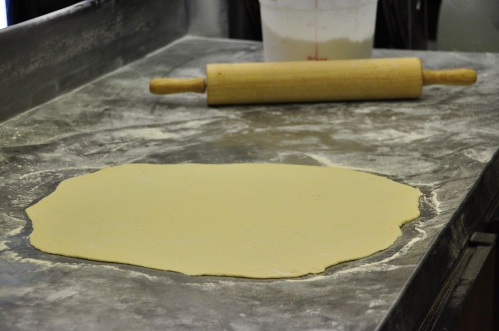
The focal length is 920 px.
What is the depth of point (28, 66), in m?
1.536
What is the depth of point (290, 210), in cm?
120.5
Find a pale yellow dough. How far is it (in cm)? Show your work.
Location: (224, 217)
Edges: (29, 217), (418, 214)
Apparent size = √((418 - 29)² + (217 - 214)²) = 389 px
Physical size ≈ 50.7 cm
Distance = focal length × physical size / apparent size = 920 × 50.7 / 389 = 119.9 cm
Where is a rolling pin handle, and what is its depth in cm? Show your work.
Location: (177, 85)
Edges: (149, 86), (205, 84)
Apparent size = √((205 - 149)² + (86 - 84)²) = 56 px
Physical size ≈ 9.7 cm
Distance = focal length × physical size / apparent size = 920 × 9.7 / 56 = 159.4 cm
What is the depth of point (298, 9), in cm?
161.0
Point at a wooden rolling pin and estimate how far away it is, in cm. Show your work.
Location: (314, 80)
Edges: (149, 85), (476, 75)
Apparent size = √((476 - 149)² + (85 - 75)²) = 327 px
Physical size ≈ 55.4 cm
Distance = focal length × physical size / apparent size = 920 × 55.4 / 327 = 155.9 cm
